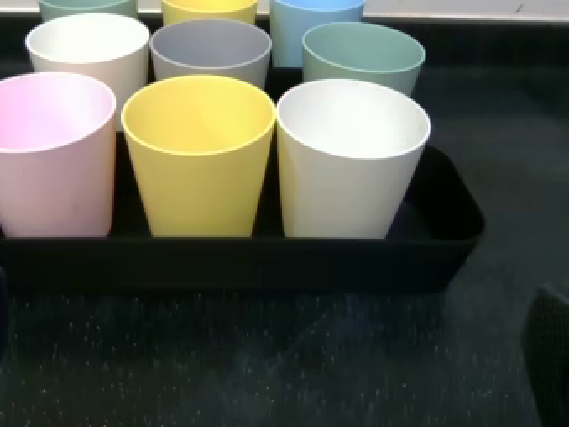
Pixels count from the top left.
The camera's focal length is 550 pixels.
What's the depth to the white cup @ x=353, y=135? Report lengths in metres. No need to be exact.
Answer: 0.30 metres
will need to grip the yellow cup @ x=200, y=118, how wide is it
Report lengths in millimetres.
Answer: 62 millimetres
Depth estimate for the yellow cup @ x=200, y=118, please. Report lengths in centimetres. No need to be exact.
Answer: 30 centimetres
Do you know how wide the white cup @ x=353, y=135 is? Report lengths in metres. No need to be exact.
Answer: 0.06 metres
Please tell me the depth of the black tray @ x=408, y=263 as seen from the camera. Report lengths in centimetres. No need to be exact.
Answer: 27 centimetres
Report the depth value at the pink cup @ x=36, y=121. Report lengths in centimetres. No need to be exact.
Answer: 28 centimetres
